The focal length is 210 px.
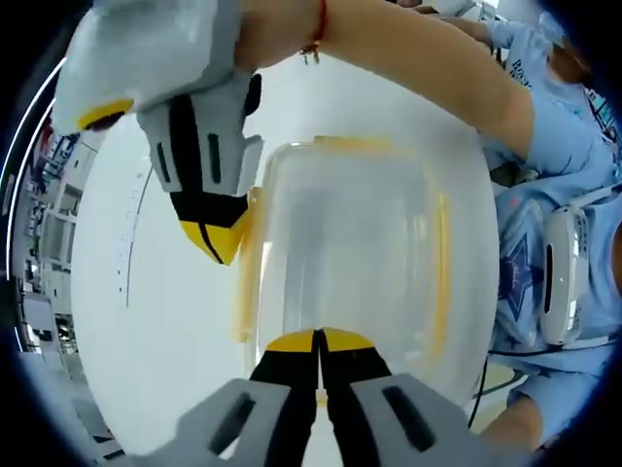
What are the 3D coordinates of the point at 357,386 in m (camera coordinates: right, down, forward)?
(0.013, 0.049, 0.051)

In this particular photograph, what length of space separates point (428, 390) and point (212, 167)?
0.12m

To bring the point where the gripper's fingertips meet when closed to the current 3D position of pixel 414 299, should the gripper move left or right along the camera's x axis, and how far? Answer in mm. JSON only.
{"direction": "right", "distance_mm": 105}

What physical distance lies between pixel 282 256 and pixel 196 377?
227mm

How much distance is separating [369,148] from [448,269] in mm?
170

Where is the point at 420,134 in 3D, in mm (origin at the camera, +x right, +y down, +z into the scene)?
(139, -130, 226)

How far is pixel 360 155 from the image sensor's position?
230mm

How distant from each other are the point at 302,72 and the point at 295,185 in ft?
0.77

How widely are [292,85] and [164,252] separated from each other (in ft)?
1.10

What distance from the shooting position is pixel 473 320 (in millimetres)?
170

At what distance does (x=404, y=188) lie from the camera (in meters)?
0.21

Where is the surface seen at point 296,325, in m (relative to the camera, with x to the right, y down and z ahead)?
(-0.020, 0.098, 0.201)

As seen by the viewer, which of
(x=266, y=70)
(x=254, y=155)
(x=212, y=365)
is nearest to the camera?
(x=254, y=155)

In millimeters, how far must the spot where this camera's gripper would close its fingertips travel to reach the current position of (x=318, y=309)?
83

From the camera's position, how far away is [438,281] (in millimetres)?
188

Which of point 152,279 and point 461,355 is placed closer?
point 461,355

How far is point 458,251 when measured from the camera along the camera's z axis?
191 mm

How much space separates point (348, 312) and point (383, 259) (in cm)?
6.6

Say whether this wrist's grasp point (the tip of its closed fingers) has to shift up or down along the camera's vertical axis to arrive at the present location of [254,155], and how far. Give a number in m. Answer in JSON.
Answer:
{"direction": "up", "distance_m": 0.087}

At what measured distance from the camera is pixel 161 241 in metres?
0.25

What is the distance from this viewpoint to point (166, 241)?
249mm

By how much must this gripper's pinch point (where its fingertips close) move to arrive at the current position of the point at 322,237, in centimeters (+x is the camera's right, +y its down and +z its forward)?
(0.9, -4.5, 9.2)

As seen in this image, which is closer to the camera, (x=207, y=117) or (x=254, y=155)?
(x=207, y=117)

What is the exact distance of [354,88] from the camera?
25.7 centimetres

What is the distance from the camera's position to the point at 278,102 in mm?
270

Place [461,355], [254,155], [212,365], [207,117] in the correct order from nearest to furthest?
1. [207,117]
2. [254,155]
3. [461,355]
4. [212,365]

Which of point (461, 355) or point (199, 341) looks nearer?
point (461, 355)
